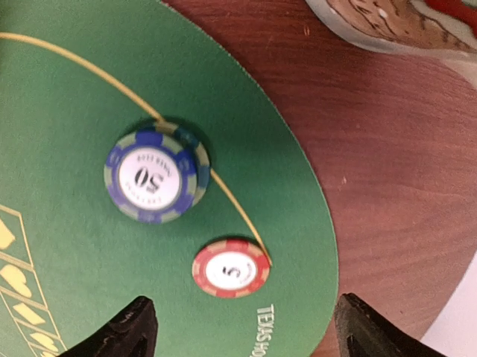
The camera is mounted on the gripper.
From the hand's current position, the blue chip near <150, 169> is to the left.
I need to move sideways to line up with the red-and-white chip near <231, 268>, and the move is 0.7 centimeters left.
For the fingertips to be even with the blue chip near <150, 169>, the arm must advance 2.5 centimeters.
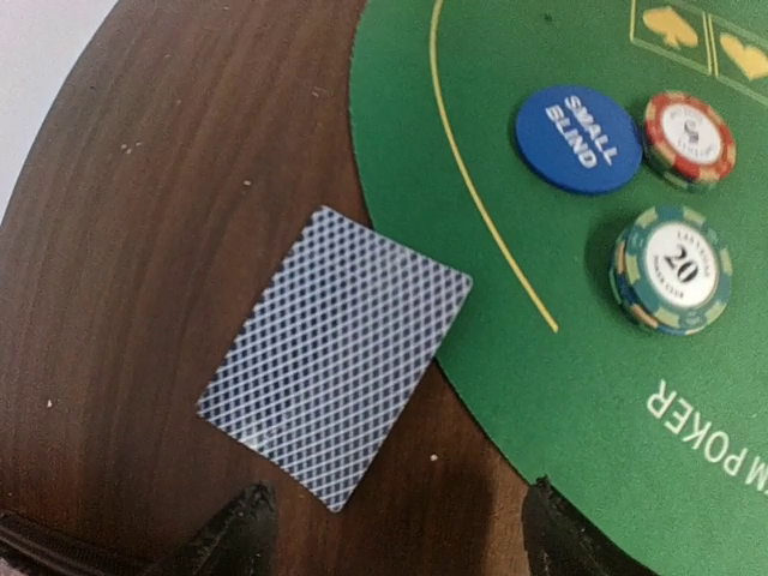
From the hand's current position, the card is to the left.
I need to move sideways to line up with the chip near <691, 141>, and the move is 10.6 centimeters right.
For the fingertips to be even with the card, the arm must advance 4.2 centimeters.
